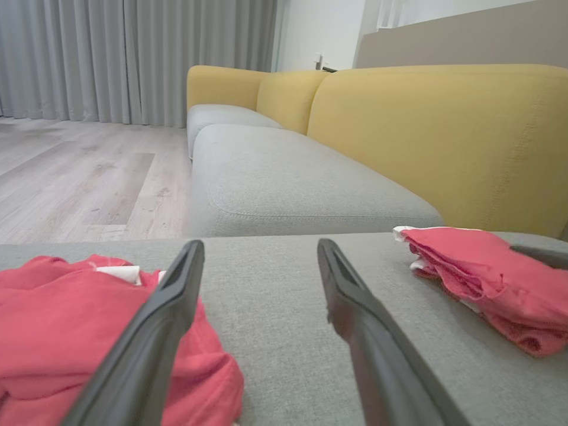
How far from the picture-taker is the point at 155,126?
311.3cm

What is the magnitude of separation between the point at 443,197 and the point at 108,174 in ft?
5.271

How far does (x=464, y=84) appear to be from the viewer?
0.755 metres

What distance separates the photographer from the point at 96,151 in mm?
1943

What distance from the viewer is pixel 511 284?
238 millimetres

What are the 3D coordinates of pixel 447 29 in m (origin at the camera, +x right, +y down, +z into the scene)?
(0.625, -0.704, 1.162)

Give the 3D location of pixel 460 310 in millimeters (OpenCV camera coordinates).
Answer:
(161, 89, 271)

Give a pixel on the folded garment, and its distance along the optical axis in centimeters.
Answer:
(501, 277), 24.5 centimeters

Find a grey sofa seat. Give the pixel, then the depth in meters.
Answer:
[283,178], 0.660 meters

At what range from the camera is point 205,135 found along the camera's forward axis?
46.64 inches

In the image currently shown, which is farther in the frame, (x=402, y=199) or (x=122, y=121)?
(x=122, y=121)

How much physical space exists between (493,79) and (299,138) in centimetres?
73.2

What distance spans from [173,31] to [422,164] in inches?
121.89

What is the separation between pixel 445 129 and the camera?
0.779 metres

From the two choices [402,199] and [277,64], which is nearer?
[402,199]

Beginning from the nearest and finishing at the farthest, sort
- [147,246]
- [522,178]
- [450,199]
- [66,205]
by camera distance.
[147,246] < [522,178] < [450,199] < [66,205]

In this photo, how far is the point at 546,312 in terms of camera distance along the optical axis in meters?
0.219

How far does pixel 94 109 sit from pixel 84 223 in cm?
255.1

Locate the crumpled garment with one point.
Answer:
(28, 320)

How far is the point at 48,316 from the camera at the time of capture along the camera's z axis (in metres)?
0.120
